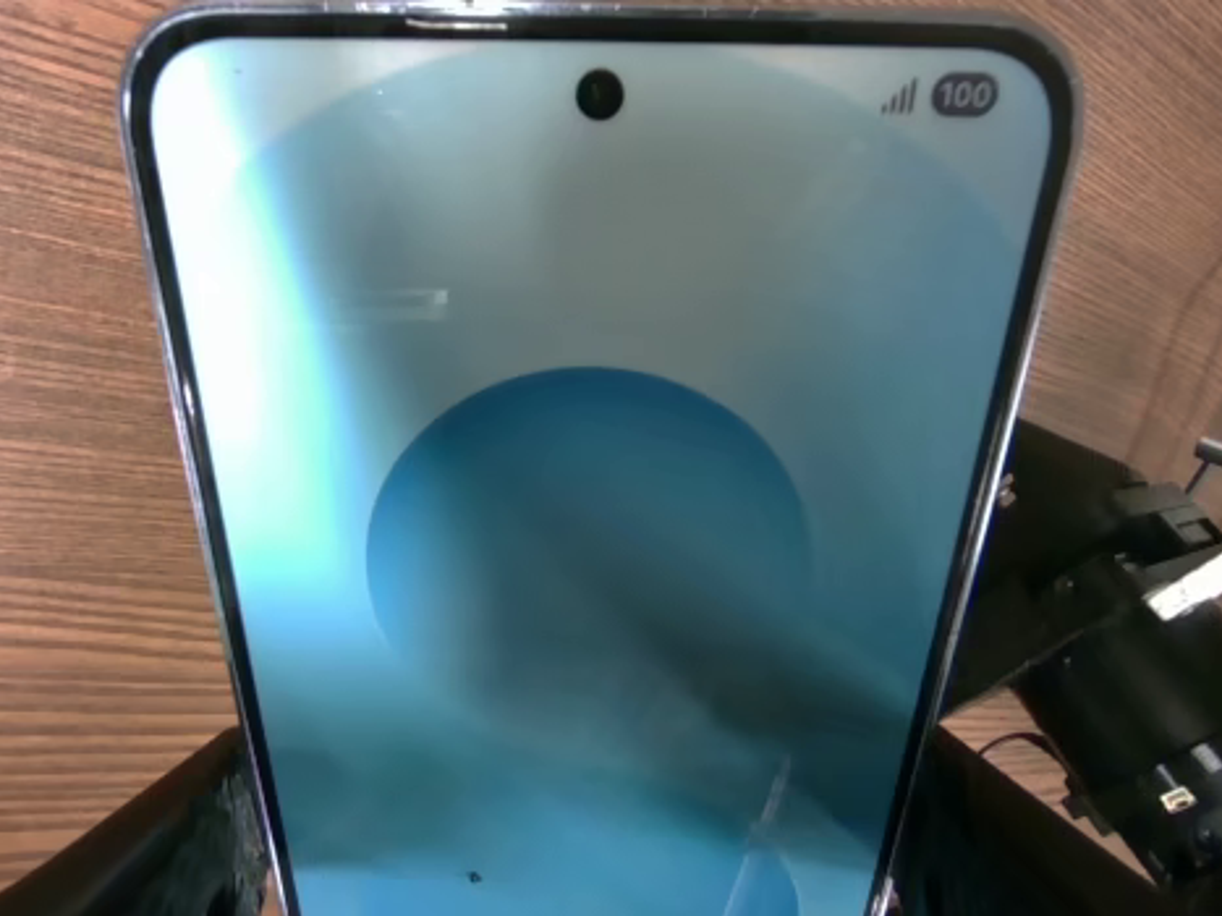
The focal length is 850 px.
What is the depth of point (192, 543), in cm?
22.3
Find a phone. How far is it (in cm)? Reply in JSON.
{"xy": [595, 265], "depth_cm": 6.6}
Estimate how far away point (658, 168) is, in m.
0.063
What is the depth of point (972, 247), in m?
0.066
